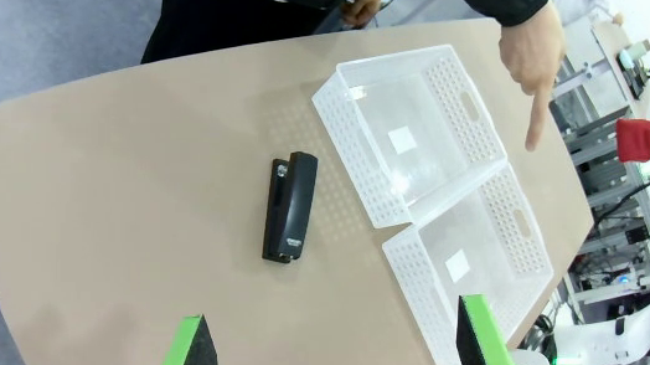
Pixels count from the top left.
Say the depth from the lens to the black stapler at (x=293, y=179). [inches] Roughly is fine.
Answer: About 19 in
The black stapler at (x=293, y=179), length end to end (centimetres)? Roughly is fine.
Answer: About 12 cm
